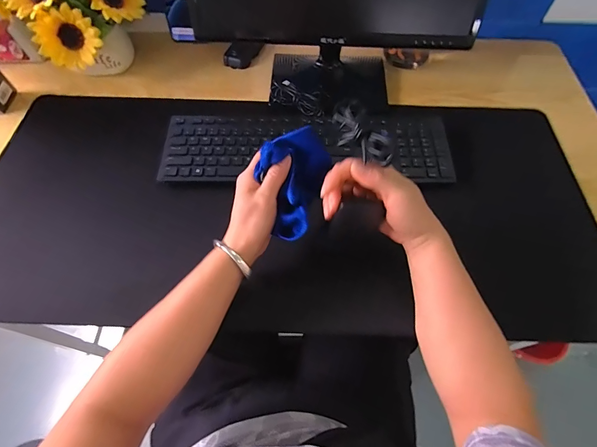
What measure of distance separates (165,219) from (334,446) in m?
0.526

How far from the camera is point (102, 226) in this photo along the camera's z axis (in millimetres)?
617

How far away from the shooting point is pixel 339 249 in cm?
47.5

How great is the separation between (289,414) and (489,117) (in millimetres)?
532

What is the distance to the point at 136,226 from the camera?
2.185ft

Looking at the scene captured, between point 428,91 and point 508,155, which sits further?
point 428,91

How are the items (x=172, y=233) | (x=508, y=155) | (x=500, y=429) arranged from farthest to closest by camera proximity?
(x=172, y=233)
(x=508, y=155)
(x=500, y=429)

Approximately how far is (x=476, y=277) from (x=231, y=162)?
0.405 m

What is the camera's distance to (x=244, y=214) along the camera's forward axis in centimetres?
36.6

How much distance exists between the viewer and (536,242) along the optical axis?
449 millimetres

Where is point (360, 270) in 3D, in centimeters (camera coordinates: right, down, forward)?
(8.7, 6.7, 46.8)

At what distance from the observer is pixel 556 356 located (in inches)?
37.80

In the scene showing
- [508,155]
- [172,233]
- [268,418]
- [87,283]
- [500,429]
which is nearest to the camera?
[500,429]

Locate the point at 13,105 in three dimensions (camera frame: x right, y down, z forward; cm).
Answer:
(-50.8, -21.1, 59.3)

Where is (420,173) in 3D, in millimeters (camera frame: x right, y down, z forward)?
(180, -74, 494)

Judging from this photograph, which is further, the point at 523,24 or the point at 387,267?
the point at 523,24

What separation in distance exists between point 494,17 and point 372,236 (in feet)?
1.922

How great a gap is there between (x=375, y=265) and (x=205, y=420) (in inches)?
12.12

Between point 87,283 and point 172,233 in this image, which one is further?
point 172,233

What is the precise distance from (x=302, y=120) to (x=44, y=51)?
0.419m

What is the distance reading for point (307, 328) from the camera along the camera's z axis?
464 millimetres

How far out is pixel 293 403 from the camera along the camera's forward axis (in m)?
0.450

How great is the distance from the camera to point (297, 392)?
47.1 cm
